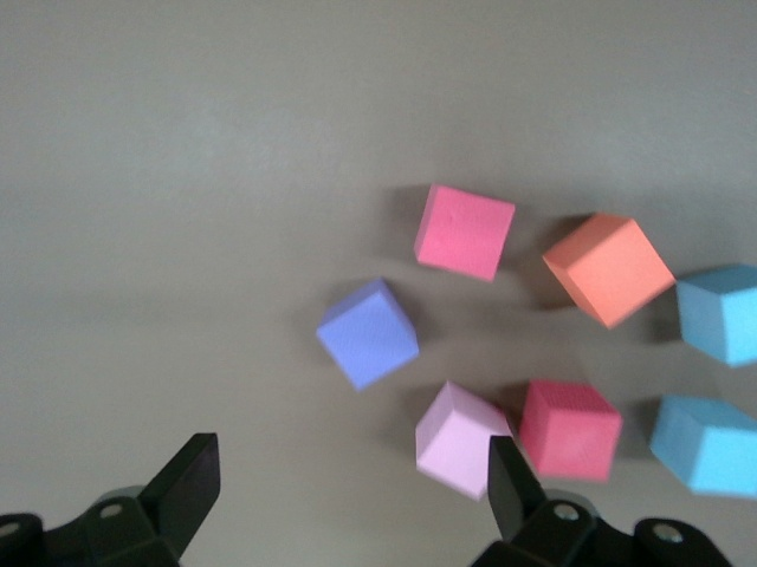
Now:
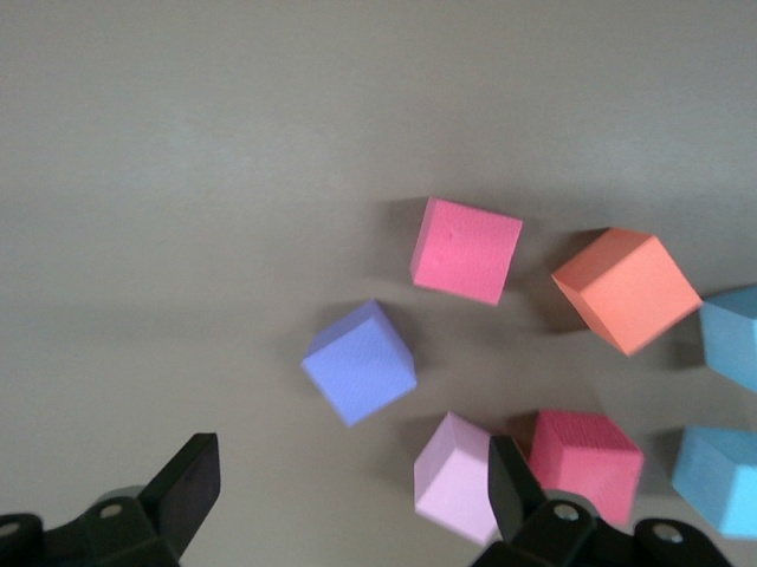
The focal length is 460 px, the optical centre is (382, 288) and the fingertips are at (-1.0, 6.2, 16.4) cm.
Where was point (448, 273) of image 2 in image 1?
[449, 253]
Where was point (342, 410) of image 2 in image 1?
[352, 375]
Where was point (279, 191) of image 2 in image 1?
[295, 178]
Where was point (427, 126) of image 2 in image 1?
[430, 119]
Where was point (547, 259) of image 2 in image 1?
[538, 241]
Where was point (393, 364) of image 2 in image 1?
[397, 334]
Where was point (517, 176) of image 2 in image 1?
[512, 166]
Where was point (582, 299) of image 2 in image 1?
[569, 277]
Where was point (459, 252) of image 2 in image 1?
[458, 234]
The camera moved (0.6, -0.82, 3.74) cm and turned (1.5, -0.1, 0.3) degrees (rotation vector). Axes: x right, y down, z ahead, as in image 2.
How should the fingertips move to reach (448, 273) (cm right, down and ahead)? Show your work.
In image 1: (449, 253)
Lens distortion: small
Corrected for the turn = (449, 253) rotated by (-1.5, 0.1, -0.3) degrees = (450, 265)
Parallax in y = 265 − 273 = -8 px, too small to triangulate
Depth by eye ≈ 31.3 cm
Right of the camera = (x − centre x) × depth / focal length = (448 − 382) × 31.3 / 460 = 4.5 cm
Down from the camera = (y − centre y) × depth / focal length = (273 − 288) × 31.3 / 460 = -1.0 cm
Offset = (right, down, depth) − fingertips = (4.5, -1.0, 31.3) − (-1.0, 6.2, 16.4) = (5.5, -7.2, 14.9) cm
Is that point where the fingertips would close? no
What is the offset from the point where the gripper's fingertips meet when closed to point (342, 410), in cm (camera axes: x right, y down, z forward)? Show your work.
In image 1: (352, 375)
Lens distortion: small
Corrected for the turn = (352, 375) rotated by (-1.5, 0.1, -0.3) degrees = (353, 388)
Parallax in y = 388 − 410 = -22 px
Pixels from centre = 388 − 288 = 100 px
Depth = (focal length × move down − pixels from centre × move ahead) / parallax = (460 × (-0.82) − 100 × 3.74) / (-22) = (-377.2 − 374) / (-22) = -751.2 / (-22) = 34.1 cm
Right of the camera = (x − centre x) × depth / focal length = (342 − 382) × 34.1 / 460 = -3.0 cm
Down from the camera = (y − centre y) × depth / focal length = (410 − 288) × 34.1 / 460 = 9.0 cm
Offset = (right, down, depth) − fingertips = (-3.0, 9.0, 34.1) − (-1.0, 6.2, 16.4) = (-2.0, 2.8, 17.7) cm
Is that point where the fingertips would close? no
